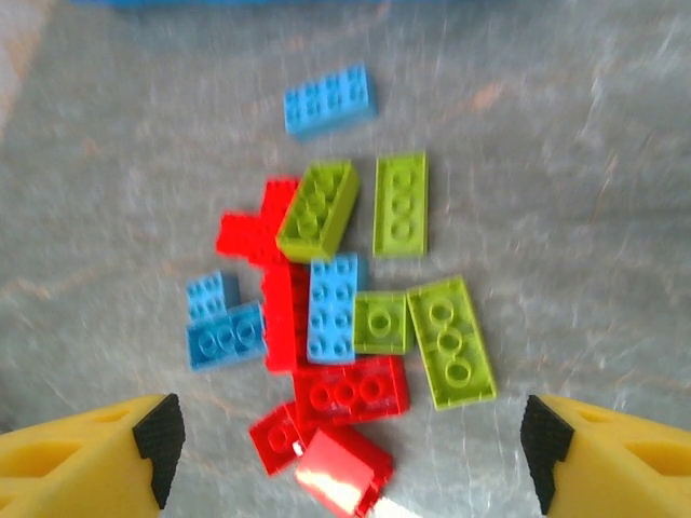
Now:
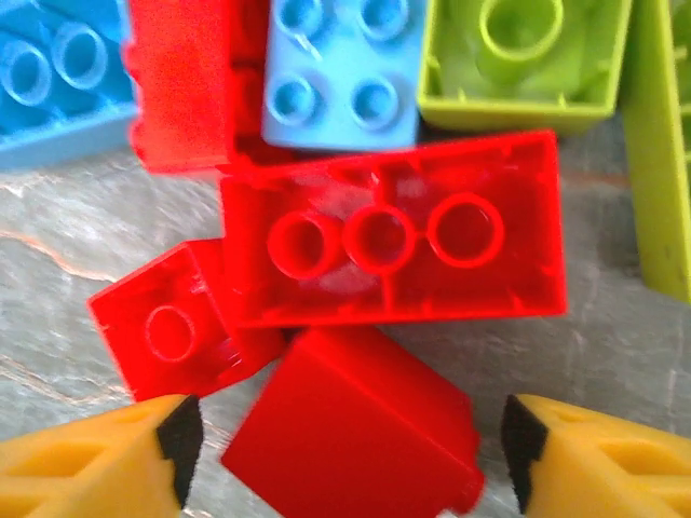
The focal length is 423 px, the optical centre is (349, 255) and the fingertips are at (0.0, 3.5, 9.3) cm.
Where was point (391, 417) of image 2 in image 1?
[348, 454]
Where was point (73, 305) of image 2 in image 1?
[229, 429]
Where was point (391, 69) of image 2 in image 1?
[344, 335]
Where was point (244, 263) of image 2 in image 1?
[301, 404]
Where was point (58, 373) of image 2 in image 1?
[220, 462]
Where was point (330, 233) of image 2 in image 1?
[329, 392]
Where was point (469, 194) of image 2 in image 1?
[370, 377]
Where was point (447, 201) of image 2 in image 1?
[362, 380]
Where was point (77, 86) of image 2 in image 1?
[244, 343]
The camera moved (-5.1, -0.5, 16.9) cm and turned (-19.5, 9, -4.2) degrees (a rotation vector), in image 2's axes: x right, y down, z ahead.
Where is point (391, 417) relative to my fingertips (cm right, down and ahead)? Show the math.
In image 1: (348, 454)
Lens distortion: small
Without the rotation = (348, 454) rotated by (19.5, -9, 4.2) degrees = (275, 296)
Disparity in y = 296 - 417 = -121 px
Pixels from centre = 296 - 255 = 41 px
Depth = (focal length * move down - pixels from centre * move ahead) / disparity = (423 * (-0.5) - 41 * 16.9) / (-121) = (-211.5 - 692.9) / (-121) = -904.4 / (-121) = 7.5 cm
Right of the camera = (x - centre x) * depth / focal length = (391 - 349) * 7.5 / 423 = 0.7 cm
Down from the camera = (y - centre y) * depth / focal length = (417 - 255) * 7.5 / 423 = 2.9 cm
From the fingertips = (right, down, depth) - fingertips = (0.7, 2.9, 7.5) - (0.0, 3.5, 9.3) = (0.7, -0.6, -1.8) cm
Between the fingers? maybe
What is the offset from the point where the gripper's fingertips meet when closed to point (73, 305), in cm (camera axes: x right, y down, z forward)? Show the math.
In image 1: (229, 429)
Lens distortion: small
Without the rotation = (229, 429) rotated by (19.5, -9, 4.2) degrees = (158, 270)
Disparity in x = 158 - 73 = 85 px
Pixels from centre = 158 - 349 = -191 px
Depth = (focal length * move right - pixels from centre * move ahead) / disparity = (423 * (-5.1) - (-191) * 16.9) / 85 = (-2157.3 - (-3227.9)) / 85 = 1070.6 / 85 = 12.6 cm
Right of the camera = (x - centre x) * depth / focal length = (73 - 349) * 12.6 / 423 = -8.2 cm
Down from the camera = (y - centre y) * depth / focal length = (305 - 255) * 12.6 / 423 = 1.5 cm
From the fingertips = (right, down, depth) - fingertips = (-8.2, 1.5, 12.6) - (0.0, 3.5, 9.3) = (-8.2, -2.0, 3.3) cm
Between the fingers? no
